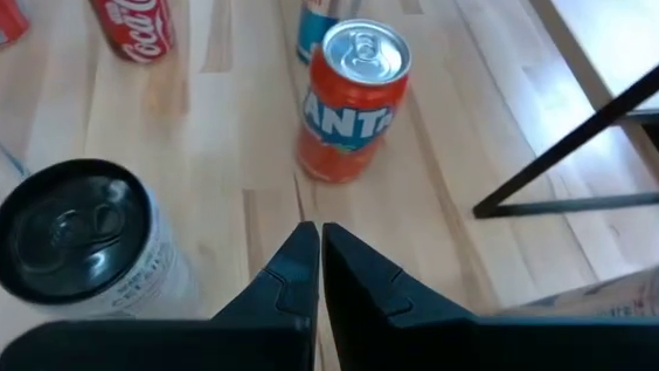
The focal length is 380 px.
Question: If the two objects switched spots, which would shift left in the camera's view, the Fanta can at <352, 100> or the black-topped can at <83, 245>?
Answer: the Fanta can

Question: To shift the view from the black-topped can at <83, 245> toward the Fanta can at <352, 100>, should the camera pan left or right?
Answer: right

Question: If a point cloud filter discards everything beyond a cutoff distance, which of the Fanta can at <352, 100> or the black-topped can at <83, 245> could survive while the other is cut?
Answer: the black-topped can

